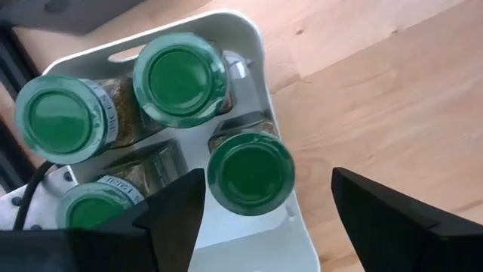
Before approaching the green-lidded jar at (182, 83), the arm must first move 3.8 cm to the left and 4.1 cm up.
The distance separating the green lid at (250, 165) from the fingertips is 1.1 cm.
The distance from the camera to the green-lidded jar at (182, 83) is 11.2 cm.
